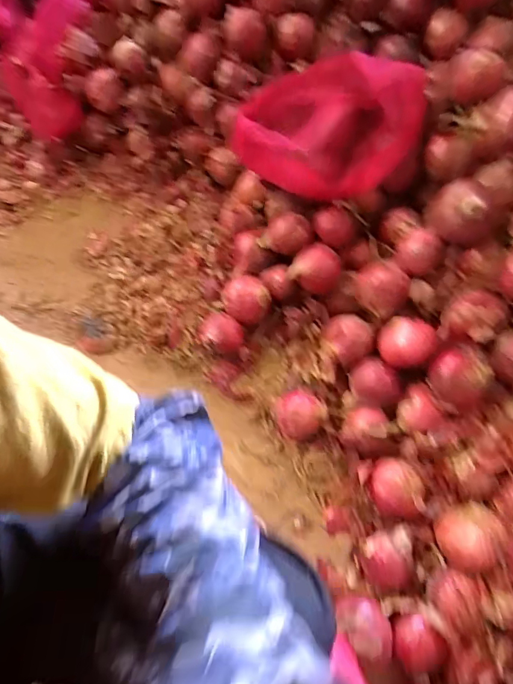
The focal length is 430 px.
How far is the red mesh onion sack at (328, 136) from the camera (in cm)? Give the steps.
Opposite edges: (233, 126), (423, 126)
Actual span ≈ 31.3 cm
Span in the image = 423 − 233 = 190 px
Depth = focal length × actual span ÷ span in the image = 430 × 31.3 ÷ 190 = 70.8 cm
